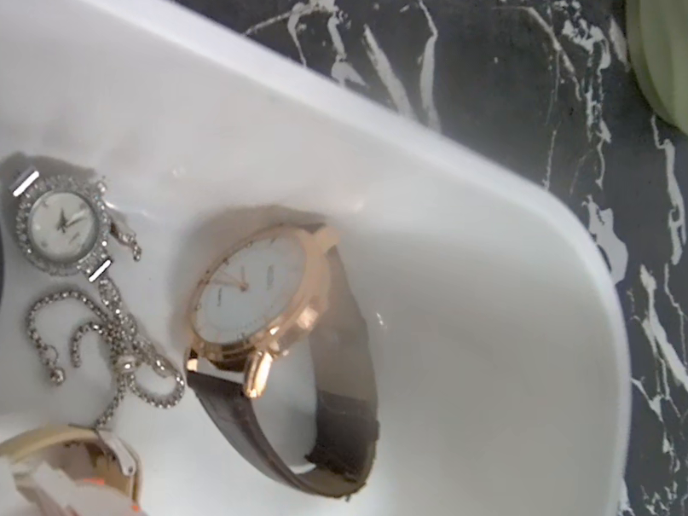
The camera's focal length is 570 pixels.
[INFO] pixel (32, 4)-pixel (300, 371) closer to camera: pixel (32, 4)
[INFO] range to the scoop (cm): no scoop in view
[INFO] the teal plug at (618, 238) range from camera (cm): not in this picture
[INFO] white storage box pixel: (498, 194)
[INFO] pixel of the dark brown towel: no dark brown towel in view
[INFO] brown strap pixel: (349, 428)
